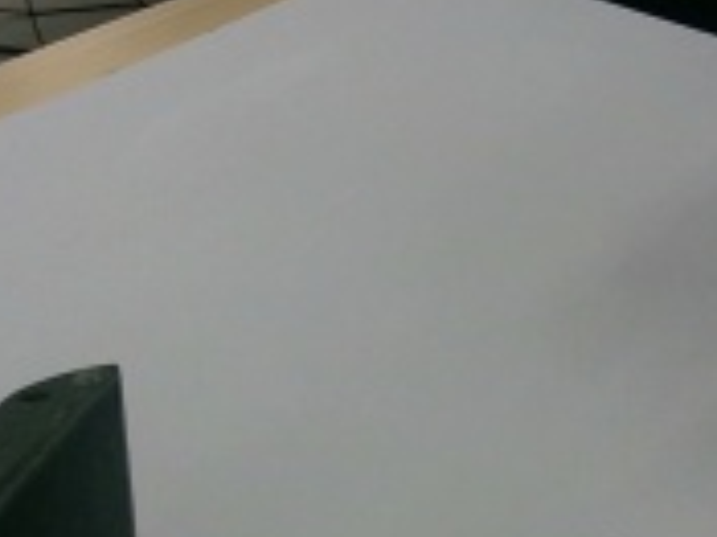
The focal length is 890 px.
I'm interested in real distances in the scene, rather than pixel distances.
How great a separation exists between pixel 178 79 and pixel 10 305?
0.188m

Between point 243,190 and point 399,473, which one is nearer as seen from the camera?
point 399,473

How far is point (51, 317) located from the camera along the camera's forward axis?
0.346 metres

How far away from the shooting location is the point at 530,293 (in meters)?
0.357

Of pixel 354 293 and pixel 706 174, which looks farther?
pixel 706 174

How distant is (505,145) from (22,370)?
24.9 cm

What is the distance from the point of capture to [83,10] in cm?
200.0

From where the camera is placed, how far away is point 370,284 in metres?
0.360

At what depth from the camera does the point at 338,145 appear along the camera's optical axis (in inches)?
17.48

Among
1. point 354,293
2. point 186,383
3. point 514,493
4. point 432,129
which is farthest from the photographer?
point 432,129

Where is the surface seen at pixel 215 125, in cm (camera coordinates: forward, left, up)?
(45.9, 7.2, 7.1)

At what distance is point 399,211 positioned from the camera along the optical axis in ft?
1.317

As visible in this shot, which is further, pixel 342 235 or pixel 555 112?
pixel 555 112

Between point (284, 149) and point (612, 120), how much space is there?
0.170 meters

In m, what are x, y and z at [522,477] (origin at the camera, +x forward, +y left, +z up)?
(0.283, -0.053, -0.068)

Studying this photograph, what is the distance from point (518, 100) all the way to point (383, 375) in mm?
217

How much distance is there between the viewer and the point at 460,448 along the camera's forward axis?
11.54 inches

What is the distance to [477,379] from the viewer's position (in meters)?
0.318

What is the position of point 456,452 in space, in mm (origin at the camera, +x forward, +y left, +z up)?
(291, -33, -62)

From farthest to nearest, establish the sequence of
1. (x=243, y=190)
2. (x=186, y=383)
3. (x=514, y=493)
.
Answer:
(x=243, y=190)
(x=186, y=383)
(x=514, y=493)

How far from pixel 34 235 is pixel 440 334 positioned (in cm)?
18.0

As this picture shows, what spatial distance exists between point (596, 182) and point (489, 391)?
0.150 metres

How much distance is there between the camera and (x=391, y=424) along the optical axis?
0.302m
